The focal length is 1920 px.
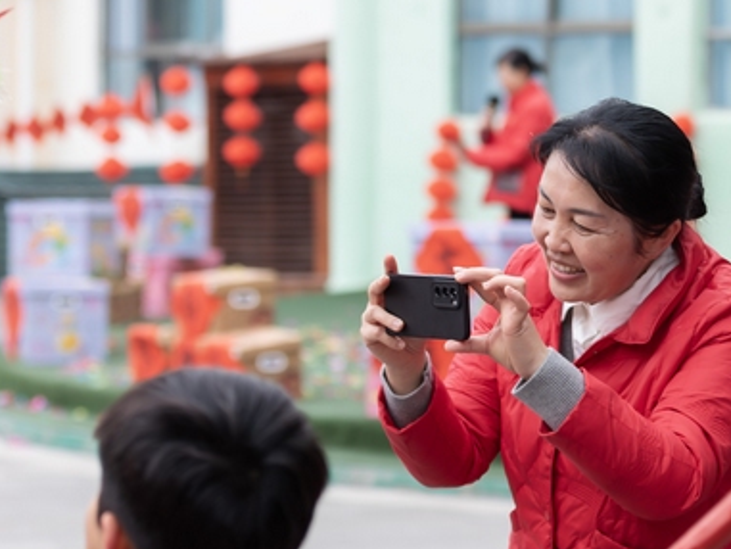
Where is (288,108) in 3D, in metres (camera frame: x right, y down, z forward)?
(-0.65, -1.40, 16.26)

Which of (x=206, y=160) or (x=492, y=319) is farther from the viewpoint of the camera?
(x=206, y=160)

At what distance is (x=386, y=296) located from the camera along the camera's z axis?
2.53 metres

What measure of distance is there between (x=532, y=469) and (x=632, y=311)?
0.26m

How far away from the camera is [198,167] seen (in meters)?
17.3

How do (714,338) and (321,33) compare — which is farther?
(321,33)

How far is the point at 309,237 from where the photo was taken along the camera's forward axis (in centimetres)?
1620

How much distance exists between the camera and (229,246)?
16410 millimetres

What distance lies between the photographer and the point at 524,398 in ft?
7.81

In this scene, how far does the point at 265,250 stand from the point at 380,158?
277 cm

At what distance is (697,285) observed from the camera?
2677mm

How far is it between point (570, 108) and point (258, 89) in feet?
13.0

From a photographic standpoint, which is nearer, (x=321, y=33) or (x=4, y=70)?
(x=4, y=70)

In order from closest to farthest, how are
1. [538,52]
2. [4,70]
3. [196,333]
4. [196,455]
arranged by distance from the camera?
[196,455]
[4,70]
[196,333]
[538,52]

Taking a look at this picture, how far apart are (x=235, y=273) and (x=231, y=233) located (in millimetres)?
6537

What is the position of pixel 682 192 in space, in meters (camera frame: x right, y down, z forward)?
(0.43, -0.11, 2.63)

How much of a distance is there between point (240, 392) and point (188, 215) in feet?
40.5

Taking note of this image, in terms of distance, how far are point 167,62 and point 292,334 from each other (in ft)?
29.2

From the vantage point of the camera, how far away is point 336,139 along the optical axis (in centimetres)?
1398

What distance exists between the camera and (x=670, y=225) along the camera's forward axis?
2.65 m

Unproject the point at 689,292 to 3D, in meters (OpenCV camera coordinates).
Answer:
(0.45, 0.03, 2.67)

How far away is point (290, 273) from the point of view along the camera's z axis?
16244mm

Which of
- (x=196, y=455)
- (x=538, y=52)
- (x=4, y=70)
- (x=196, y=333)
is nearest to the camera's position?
(x=196, y=455)
